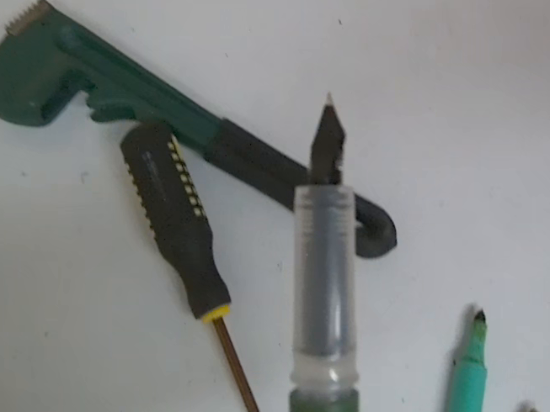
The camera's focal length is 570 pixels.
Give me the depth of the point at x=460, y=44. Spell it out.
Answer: thirty-four centimetres
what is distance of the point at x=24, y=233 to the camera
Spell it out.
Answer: twenty-eight centimetres
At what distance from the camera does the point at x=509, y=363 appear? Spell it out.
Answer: twenty-seven centimetres
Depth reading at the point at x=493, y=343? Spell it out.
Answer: twenty-eight centimetres
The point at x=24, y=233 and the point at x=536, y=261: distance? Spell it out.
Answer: twenty-six centimetres
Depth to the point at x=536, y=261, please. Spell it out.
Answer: twenty-nine centimetres
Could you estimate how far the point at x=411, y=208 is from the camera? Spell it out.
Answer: thirty centimetres
